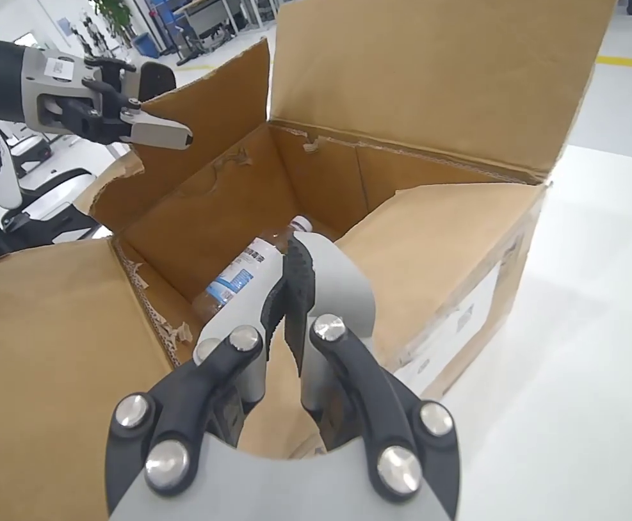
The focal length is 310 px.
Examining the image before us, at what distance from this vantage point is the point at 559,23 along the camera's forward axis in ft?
0.517

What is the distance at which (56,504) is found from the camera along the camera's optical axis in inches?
4.46

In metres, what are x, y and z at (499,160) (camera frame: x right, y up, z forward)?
(0.114, 0.063, 0.195)

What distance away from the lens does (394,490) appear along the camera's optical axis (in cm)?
5.4

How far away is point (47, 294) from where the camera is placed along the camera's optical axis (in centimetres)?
21.6

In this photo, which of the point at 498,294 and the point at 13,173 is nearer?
the point at 498,294

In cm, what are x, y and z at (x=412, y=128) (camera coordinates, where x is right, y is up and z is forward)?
(7.2, 10.0, 23.4)

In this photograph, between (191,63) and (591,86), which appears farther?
(191,63)

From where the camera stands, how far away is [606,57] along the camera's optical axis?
1516 mm

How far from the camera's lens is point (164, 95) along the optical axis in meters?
0.271

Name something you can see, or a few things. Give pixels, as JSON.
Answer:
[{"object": "clear bottle", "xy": [242, 278]}]

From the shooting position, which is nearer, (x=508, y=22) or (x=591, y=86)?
(x=508, y=22)

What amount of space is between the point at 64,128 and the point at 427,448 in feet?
0.953

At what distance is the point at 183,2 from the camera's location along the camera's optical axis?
4.167m

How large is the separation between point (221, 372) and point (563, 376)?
0.299 metres

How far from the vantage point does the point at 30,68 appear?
189 millimetres

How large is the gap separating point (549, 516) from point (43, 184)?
101.55 inches

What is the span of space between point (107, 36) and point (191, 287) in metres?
6.508
